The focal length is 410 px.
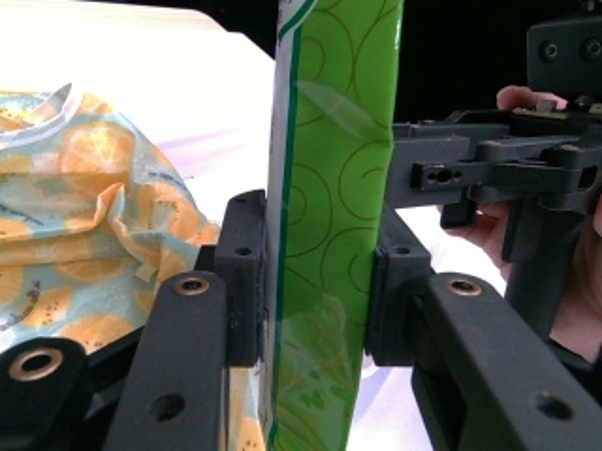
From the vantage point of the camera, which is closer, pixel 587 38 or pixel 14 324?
pixel 587 38

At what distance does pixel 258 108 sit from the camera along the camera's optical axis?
461 mm

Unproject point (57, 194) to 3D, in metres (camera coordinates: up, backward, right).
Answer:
(0.016, -0.207, -0.128)

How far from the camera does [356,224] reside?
8.1 centimetres

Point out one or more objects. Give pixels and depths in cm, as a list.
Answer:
- packet (332, 188): 7.9 cm

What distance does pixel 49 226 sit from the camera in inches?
7.66

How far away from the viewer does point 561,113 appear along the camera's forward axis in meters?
0.18

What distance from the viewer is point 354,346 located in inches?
3.40

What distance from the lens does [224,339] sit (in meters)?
0.06

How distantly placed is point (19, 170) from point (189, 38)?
1.220 ft

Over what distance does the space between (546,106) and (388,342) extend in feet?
0.53

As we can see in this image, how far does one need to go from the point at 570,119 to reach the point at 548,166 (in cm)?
3.9

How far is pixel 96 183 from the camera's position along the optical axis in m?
0.21

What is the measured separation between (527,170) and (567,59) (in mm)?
66

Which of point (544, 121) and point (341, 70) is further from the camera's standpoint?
point (544, 121)

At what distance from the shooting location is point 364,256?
83mm

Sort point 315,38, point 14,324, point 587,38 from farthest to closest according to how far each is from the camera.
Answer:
point 14,324 > point 587,38 > point 315,38

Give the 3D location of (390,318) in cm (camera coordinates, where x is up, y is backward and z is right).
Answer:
(-1.9, -8.3, 1.8)
